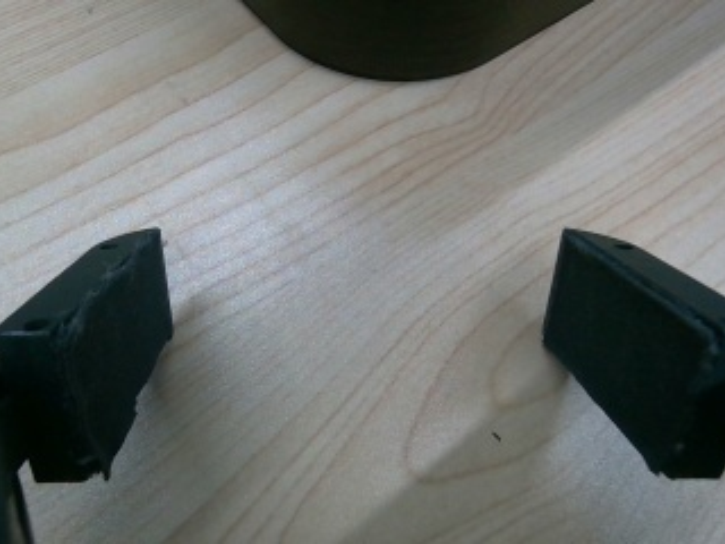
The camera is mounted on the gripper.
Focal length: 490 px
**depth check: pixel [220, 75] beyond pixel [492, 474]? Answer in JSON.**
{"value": true}

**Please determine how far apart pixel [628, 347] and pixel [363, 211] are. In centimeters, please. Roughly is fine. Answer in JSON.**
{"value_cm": 6}

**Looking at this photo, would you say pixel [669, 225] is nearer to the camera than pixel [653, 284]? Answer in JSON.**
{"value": false}

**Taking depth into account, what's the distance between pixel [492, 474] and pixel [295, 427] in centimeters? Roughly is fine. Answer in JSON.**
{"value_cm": 4}

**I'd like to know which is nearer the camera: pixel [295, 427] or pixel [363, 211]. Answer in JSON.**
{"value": "pixel [295, 427]"}

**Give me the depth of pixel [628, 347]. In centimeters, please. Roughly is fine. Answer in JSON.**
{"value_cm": 8}

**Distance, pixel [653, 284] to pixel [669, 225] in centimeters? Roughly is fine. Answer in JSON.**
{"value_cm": 6}

